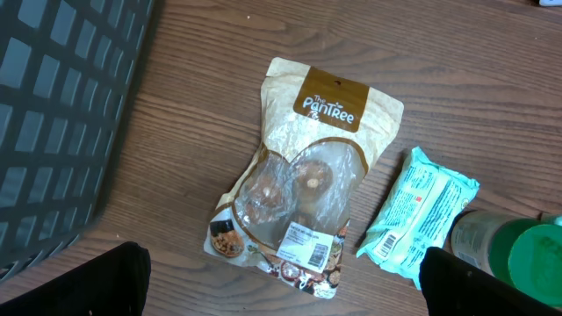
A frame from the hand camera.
<question>Please report the distance between the fingertips and the teal wrapper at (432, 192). (Unit: m) Format: JSON</question>
<answer>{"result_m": 0.241}</answer>
<question>What left-right shift would put the TCP in line with the beige snack pouch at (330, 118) in m? Format: JSON Count right as positive.</question>
<answer>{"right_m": 0.048}</answer>
<question>In the image from the wrist camera, what shift lines the gripper up on the grey basket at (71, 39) in m? Format: JSON Count right and down as positive.</question>
<answer>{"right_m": -0.140, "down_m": -0.061}</answer>
<question>how far left or right do the fingers have to go to be in line with the green-lidded jar at (510, 245)
(Unit: m) Format: JSON Positive means right.</question>
<answer>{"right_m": 0.184}</answer>
<question>Quick one: depth of the grey basket in m? Format: JSON</question>
<answer>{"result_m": 0.188}</answer>
<question>Would the beige snack pouch remain out ahead of the end effector after it moves 0.15 meters forward? Format: JSON</question>
<answer>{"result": true}</answer>
<question>Given the gripper's current pointing direction, how far ahead of the fingertips is the green-lidded jar at (510, 245) in m? Format: JSON</question>
<answer>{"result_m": 0.103}</answer>
